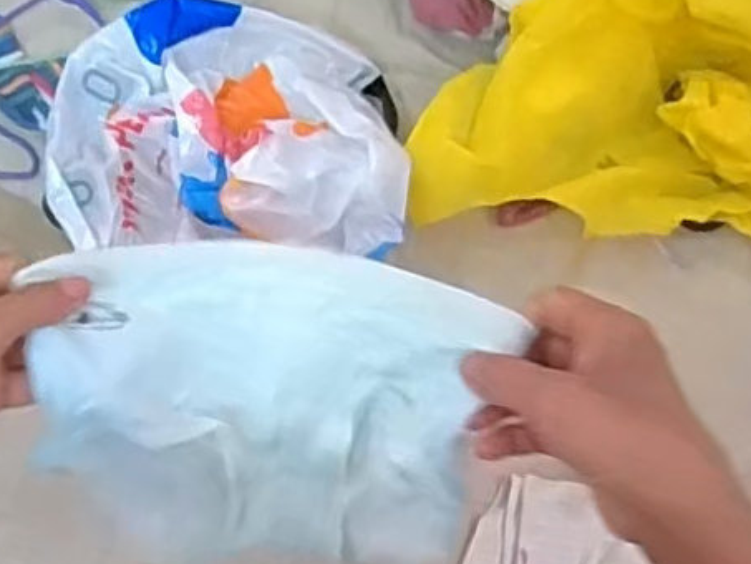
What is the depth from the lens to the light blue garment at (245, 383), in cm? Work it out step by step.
Edges: (39, 330), (517, 353)
Actual size across the line of sight ~ 25.2 cm
Size in the image = sqrt((517 - 39)**2 + (353 - 330)**2) = 479 px
Focal length ~ 960 px
Distance = focal length * actual size / size in the image = 960 * 25.2 / 479 = 50.5 cm
